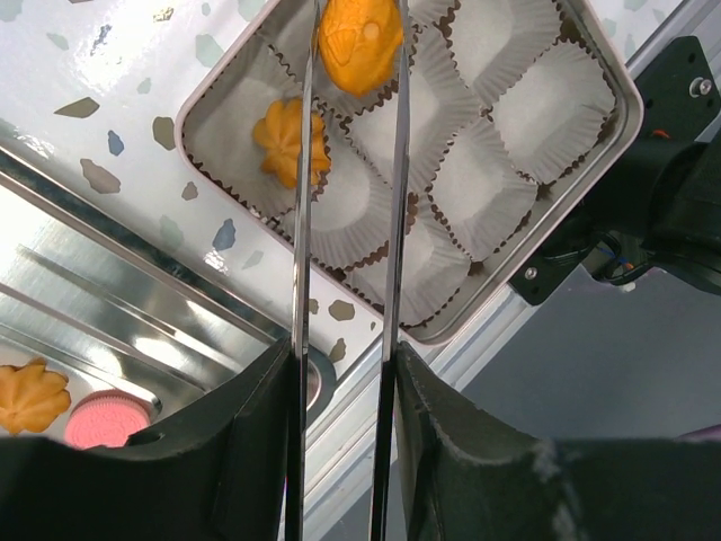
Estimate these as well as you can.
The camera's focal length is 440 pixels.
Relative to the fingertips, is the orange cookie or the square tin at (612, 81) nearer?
orange cookie
